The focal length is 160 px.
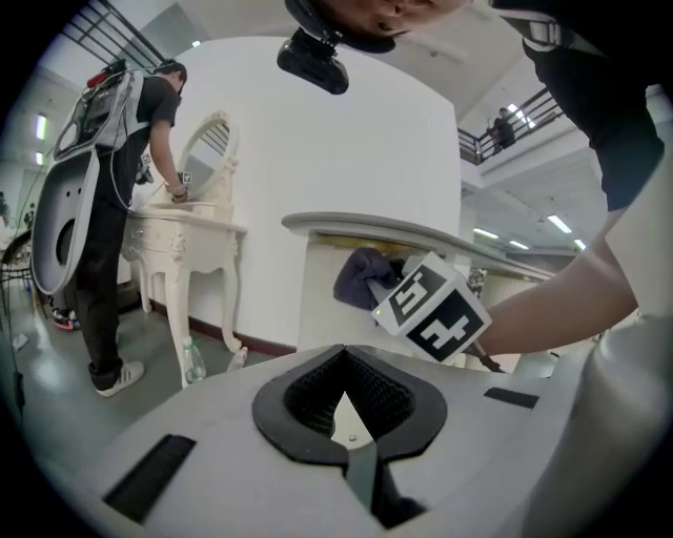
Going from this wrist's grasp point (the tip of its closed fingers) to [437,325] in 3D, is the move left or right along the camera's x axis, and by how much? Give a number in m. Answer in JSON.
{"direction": "right", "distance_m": 0.070}

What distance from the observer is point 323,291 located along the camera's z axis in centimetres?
35.4

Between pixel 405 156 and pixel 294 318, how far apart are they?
114.5cm

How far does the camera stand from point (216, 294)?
0.812 meters

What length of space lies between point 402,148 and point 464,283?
101.2 cm

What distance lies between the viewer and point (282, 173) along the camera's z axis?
0.776 metres

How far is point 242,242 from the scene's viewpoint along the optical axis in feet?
2.666

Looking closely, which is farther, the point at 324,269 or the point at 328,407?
the point at 324,269

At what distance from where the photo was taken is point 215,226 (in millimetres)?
569

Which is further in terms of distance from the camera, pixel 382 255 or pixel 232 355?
pixel 232 355

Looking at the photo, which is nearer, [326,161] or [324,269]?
[324,269]

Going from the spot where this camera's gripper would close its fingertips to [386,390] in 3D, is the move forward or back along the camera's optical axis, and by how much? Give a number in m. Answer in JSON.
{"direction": "back", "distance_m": 0.045}

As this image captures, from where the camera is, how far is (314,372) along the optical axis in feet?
0.255

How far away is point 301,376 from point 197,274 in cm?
111.7

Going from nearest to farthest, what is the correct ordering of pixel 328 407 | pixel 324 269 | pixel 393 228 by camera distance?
1. pixel 328 407
2. pixel 393 228
3. pixel 324 269

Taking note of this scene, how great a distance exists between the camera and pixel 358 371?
8.7 centimetres

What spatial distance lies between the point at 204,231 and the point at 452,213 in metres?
1.282

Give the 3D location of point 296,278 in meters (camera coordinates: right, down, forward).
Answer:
(-0.234, 0.062, 0.846)

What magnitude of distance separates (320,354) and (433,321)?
8.9 centimetres

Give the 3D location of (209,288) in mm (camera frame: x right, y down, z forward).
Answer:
(-782, 126, 805)

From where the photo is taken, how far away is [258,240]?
32.11 inches

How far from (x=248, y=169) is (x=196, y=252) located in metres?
0.584

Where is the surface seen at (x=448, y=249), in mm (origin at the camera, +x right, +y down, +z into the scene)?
(209, -35, 268)

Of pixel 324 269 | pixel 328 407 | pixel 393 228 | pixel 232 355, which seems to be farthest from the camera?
pixel 232 355

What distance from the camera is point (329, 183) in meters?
0.790

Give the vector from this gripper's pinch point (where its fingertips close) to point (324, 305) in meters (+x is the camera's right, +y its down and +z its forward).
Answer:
(-0.042, 0.033, 0.249)

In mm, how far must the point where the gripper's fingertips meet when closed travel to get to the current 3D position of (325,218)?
203
